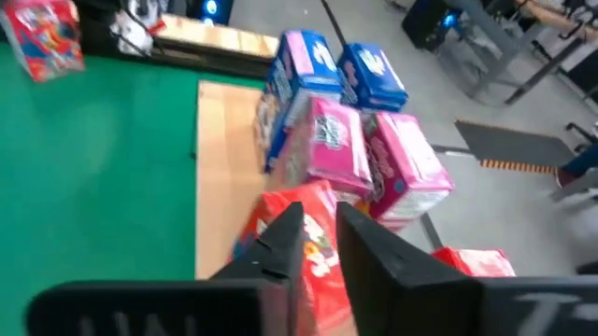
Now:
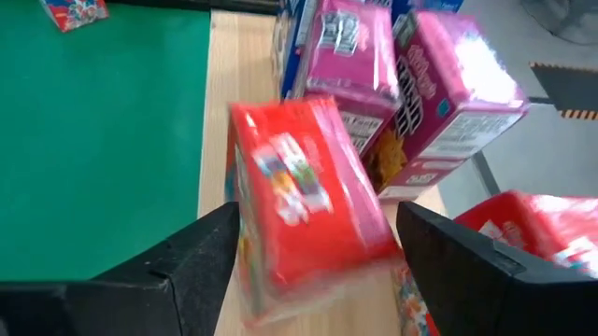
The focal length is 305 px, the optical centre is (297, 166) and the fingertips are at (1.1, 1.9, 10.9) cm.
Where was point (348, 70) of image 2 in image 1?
[336, 161]
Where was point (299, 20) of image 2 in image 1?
[288, 109]
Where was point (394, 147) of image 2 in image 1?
[361, 209]
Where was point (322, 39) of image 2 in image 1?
[317, 137]
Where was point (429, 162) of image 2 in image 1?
[389, 222]
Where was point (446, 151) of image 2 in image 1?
[401, 214]
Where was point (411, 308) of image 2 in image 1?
out of view
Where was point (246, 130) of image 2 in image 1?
[273, 209]
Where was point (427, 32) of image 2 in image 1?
[385, 130]
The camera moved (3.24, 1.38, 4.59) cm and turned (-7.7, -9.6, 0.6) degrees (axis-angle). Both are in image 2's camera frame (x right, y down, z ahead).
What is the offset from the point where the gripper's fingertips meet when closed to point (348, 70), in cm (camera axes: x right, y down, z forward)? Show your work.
Same point in image 1: (336, 161)
Lens distortion: small
Corrected for the turn = (336, 161) rotated by (7.7, 9.6, -0.6) degrees = (390, 118)
Shift in y = 118 - 70 = 48 px
Pixels from centre = 118 - 166 = -48 px
Depth = (focal length * move down - pixels from centre * move ahead) / shift = (305 * 1.38 - (-48) * 4.59) / 48 = (420.9 - (-220.32)) / 48 = 641.22 / 48 = 13.4 cm
Right of the camera = (x - centre x) * depth / focal length = (348 - 297) * 13.4 / 305 = 2.2 cm
Down from the camera = (y - centre y) * depth / focal length = (70 - 166) * 13.4 / 305 = -4.2 cm
Offset = (right, down, depth) - fingertips = (2.2, -4.2, 13.4) - (1.1, 1.9, 10.9) = (1.1, -6.1, 2.5) cm
Between the fingers? no
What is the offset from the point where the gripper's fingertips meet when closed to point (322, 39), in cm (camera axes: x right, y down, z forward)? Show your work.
Same point in image 1: (317, 137)
Lens distortion: small
Corrected for the turn = (317, 137) rotated by (7.7, 9.6, -0.6) degrees = (370, 93)
Shift in y = 93 - 39 = 54 px
Pixels from centre = 93 - 166 = -73 px
Depth = (focal length * move down - pixels from centre * move ahead) / shift = (305 * 1.38 - (-73) * 4.59) / 54 = (420.9 - (-335.07)) / 54 = 755.97 / 54 = 14.0 cm
Right of the camera = (x - centre x) * depth / focal length = (322 - 297) * 14.0 / 305 = 1.1 cm
Down from the camera = (y - centre y) * depth / focal length = (39 - 166) * 14.0 / 305 = -5.8 cm
Offset = (right, down, depth) - fingertips = (1.1, -5.8, 14.0) - (1.1, 1.9, 10.9) = (0.0, -7.7, 3.1) cm
Between the fingers? no
